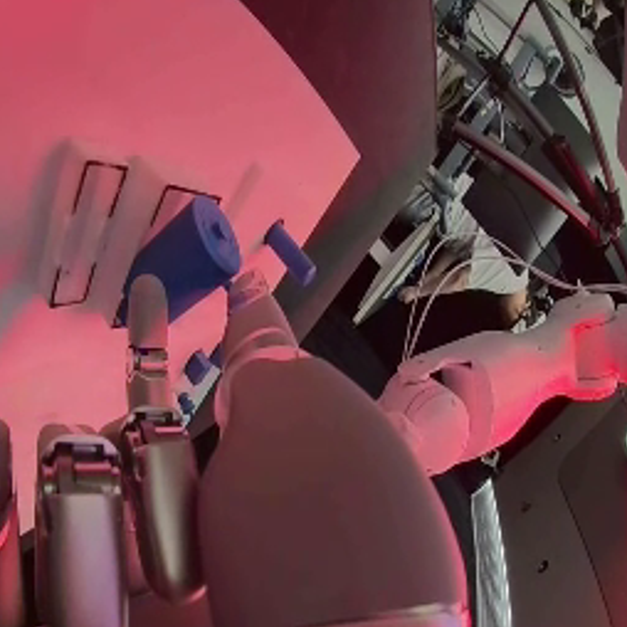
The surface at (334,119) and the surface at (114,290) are 0.19 metres apart.
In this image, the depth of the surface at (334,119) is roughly 0.24 metres.
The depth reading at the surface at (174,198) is 0.13 metres.
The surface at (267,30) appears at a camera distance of 0.14 metres.
